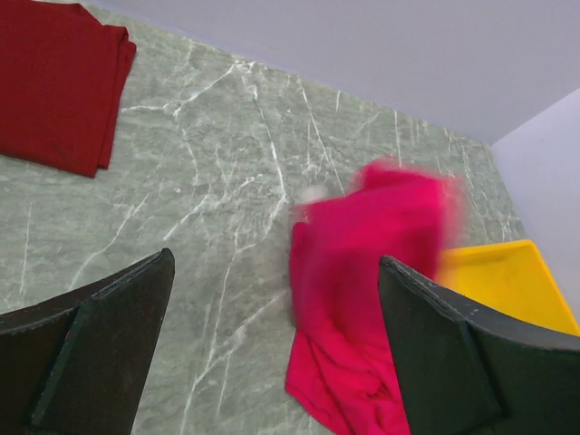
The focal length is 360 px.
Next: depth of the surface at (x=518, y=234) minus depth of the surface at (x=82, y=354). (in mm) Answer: 698 millimeters
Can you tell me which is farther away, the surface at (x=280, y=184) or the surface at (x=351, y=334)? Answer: the surface at (x=280, y=184)
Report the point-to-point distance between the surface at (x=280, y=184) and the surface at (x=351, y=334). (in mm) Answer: 224 millimeters
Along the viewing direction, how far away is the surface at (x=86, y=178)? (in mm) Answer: 372 millimeters
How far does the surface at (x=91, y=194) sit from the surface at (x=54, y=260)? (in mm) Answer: 78 millimeters
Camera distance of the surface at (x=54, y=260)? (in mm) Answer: 325 millimeters
